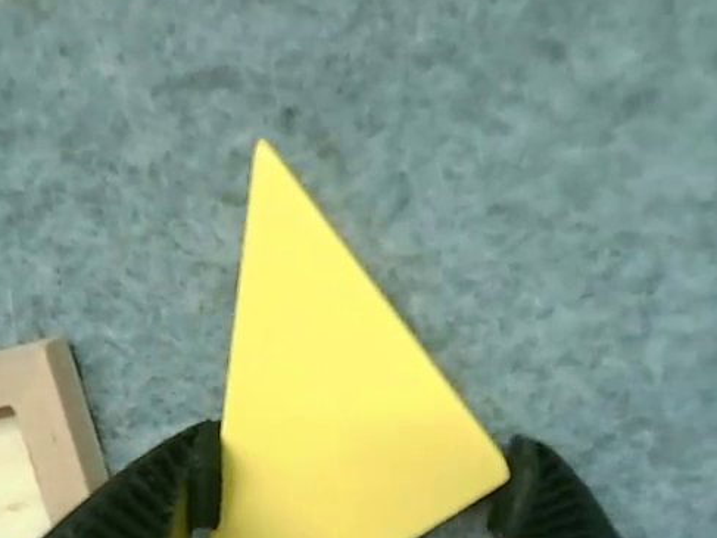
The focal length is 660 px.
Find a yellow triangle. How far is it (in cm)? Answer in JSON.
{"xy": [352, 447], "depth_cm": 10.9}
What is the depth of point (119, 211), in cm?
12.0
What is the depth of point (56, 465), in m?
0.12
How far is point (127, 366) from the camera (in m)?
0.13
